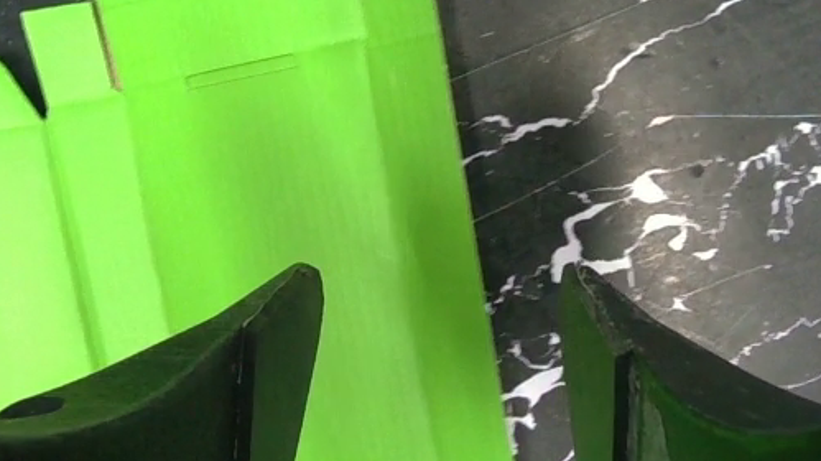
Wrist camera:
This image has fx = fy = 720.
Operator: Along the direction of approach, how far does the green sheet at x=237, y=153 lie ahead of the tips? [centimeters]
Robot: approximately 6.3 cm
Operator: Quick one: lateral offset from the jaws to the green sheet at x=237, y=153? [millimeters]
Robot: left 61 mm
